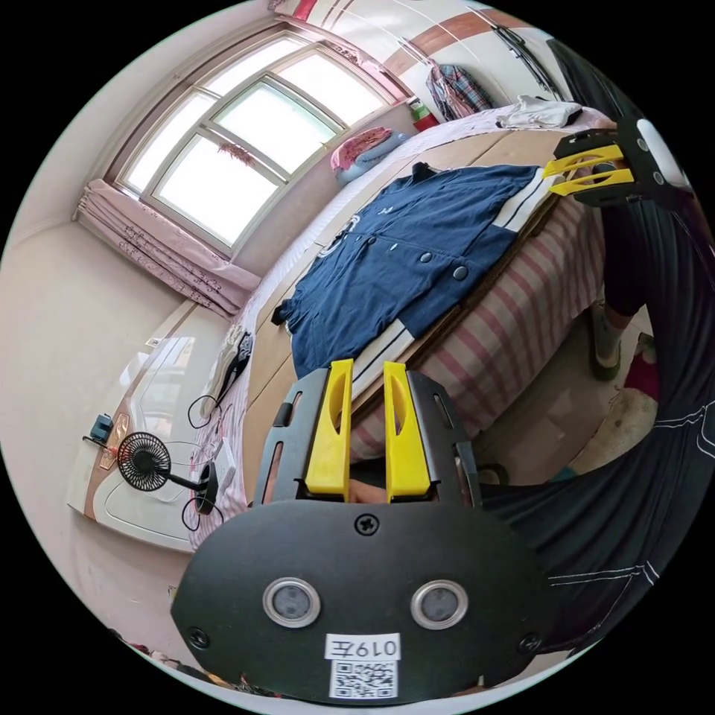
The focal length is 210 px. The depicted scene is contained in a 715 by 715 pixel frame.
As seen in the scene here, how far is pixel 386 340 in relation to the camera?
0.308 m

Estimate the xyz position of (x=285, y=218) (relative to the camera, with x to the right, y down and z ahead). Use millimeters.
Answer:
(-912, -1752, 2114)

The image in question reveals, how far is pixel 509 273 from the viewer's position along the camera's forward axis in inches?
10.18

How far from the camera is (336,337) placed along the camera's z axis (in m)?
0.399

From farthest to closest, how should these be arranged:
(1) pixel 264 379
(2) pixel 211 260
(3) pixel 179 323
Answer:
(2) pixel 211 260 → (3) pixel 179 323 → (1) pixel 264 379

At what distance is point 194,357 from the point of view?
62.11 inches

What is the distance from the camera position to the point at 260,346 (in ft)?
2.843

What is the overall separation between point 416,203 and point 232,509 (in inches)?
39.96

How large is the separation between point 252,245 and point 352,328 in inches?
102.12

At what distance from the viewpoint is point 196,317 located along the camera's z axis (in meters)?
1.895

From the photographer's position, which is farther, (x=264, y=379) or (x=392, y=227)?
(x=264, y=379)

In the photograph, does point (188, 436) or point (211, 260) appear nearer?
point (188, 436)

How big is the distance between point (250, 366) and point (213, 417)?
1.428 ft

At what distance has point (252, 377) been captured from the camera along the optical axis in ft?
2.425

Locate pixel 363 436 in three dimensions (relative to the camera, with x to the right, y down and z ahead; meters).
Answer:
(0.005, 0.120, 0.329)

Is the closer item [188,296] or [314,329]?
[314,329]

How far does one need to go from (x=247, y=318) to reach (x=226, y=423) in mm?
1117

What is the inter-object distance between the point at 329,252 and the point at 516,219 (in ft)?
2.291

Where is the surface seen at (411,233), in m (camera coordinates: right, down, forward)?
(0.113, -0.284, 0.405)

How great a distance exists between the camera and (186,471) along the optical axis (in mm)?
819

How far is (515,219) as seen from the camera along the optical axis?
0.756 ft

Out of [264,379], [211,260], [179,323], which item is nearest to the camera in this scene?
[264,379]

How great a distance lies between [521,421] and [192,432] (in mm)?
1835
